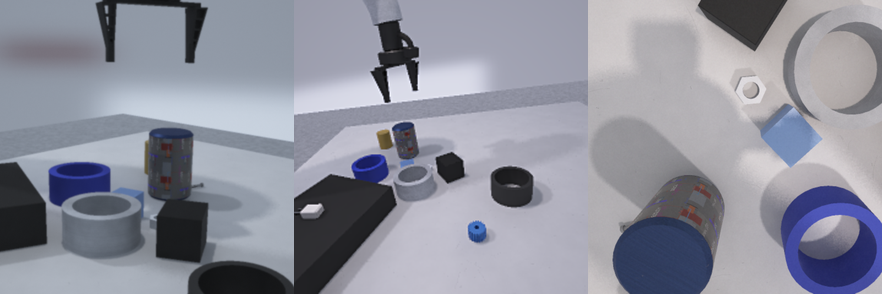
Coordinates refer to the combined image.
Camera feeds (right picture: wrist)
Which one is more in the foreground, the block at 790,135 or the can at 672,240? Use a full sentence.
Comparing the block at 790,135 and the can at 672,240, the smaller distance from the camera belongs to the can.

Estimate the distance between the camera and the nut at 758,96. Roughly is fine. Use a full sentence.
The camera is separated from the nut at 758,96 by 297 mm.

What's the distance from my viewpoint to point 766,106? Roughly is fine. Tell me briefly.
Looking through the camera, point 766,106 is about 312 mm away.

